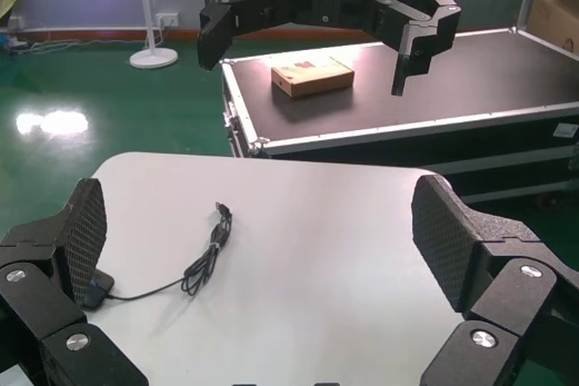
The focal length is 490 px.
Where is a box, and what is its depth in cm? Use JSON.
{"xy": [312, 77], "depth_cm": 168.3}
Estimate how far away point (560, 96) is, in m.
1.68
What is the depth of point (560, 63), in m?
1.94
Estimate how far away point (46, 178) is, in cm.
221.3
